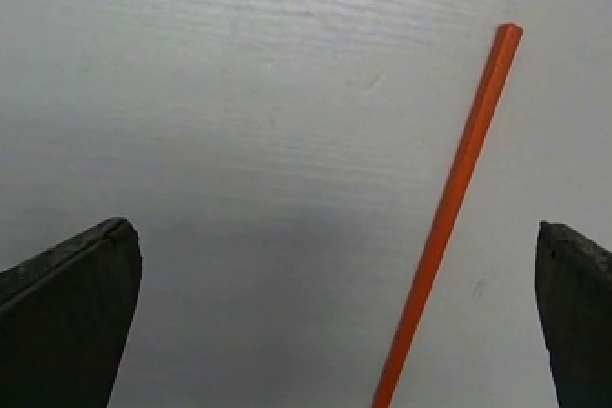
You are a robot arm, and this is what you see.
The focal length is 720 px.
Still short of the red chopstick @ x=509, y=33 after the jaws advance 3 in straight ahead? yes
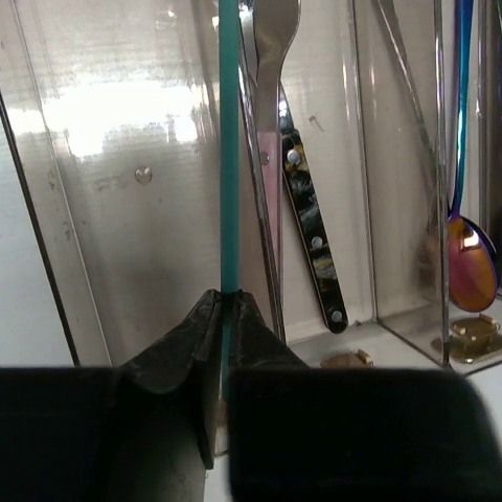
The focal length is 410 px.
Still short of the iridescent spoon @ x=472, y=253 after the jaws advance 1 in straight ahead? yes
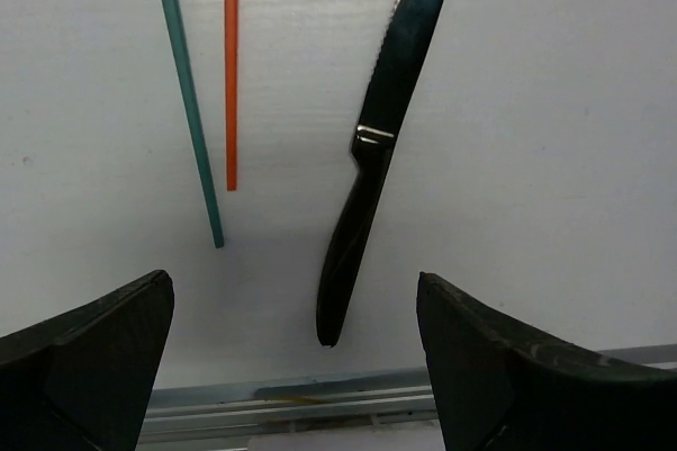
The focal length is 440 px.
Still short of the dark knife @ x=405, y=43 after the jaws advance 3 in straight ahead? yes
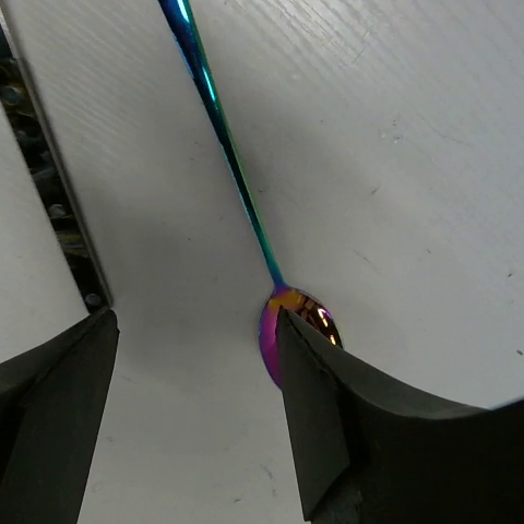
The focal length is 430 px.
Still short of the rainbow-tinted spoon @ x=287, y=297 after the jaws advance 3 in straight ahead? no
